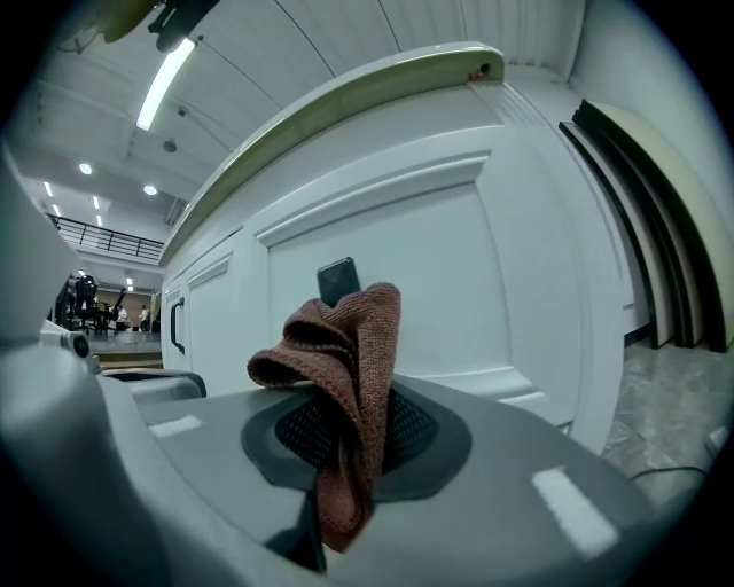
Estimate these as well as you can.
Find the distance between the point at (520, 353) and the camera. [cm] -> 7.9 centimetres
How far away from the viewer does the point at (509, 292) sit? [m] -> 0.086 metres
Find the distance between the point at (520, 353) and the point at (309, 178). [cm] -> 23.2 centimetres
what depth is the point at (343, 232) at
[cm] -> 13.5 centimetres
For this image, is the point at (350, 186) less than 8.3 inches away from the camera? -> yes
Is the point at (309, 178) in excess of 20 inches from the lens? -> no
